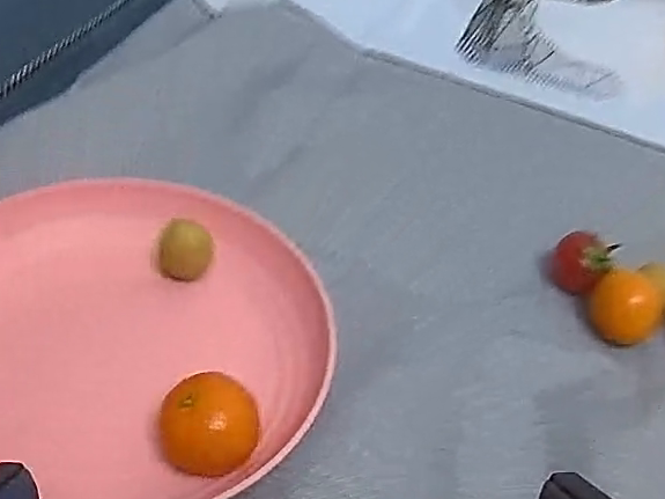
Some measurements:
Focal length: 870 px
Input: If this photo were flipped horizontally, which side of the orange near (209, 423) would the red tomato near (578, 259) appear on, right or left?
Output: Left
Input: Which direction, right or left, is a sideways-moving arm going if it passes over the red tomato near (578, 259) before the orange near (209, 423)?
Output: Left
Input: With y measured upward from the image's bottom edge, which of the orange near (209, 423) or the green fruit near (184, 250) comes first when sorting by y ascending?
Output: The orange
Input: Panning which way, right or left, would bring the green fruit near (184, 250) through the centre of the view before it exits?
Output: Left
